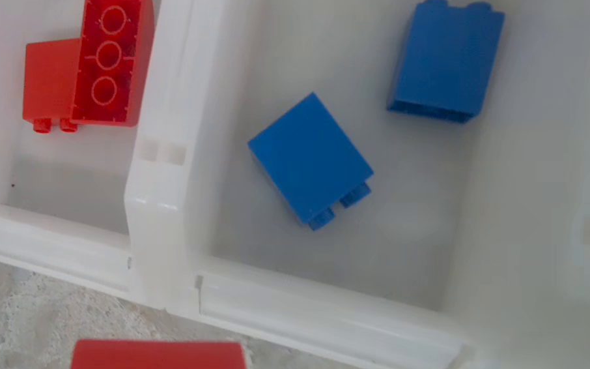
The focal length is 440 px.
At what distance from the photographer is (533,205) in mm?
158

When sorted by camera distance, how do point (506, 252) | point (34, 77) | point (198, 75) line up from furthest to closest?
1. point (34, 77)
2. point (506, 252)
3. point (198, 75)

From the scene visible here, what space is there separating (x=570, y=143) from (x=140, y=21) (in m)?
0.163

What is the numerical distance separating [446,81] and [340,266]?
0.266 ft

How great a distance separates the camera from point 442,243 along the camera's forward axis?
0.695 feet

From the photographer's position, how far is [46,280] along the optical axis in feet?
0.683

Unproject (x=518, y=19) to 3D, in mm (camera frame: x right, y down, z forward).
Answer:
(77, -56, 202)

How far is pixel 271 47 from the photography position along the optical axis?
0.725 feet

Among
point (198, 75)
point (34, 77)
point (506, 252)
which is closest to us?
point (198, 75)

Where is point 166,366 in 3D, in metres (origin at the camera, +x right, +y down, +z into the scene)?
(-0.021, 0.029, 0.069)

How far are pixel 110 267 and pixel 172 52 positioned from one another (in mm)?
87

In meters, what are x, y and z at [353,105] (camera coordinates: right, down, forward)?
(0.022, -0.032, 0.219)

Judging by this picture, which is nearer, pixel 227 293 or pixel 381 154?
pixel 227 293

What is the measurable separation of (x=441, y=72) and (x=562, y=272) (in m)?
0.093

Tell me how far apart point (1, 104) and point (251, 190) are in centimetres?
13.5

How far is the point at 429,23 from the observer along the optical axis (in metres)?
0.207

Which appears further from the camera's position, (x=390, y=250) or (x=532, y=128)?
(x=390, y=250)

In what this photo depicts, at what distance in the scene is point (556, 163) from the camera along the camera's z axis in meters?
0.150

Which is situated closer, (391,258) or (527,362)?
(527,362)

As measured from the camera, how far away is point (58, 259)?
0.172 metres

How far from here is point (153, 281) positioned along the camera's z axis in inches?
6.45

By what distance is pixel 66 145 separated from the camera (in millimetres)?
215

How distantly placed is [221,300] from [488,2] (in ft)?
0.538
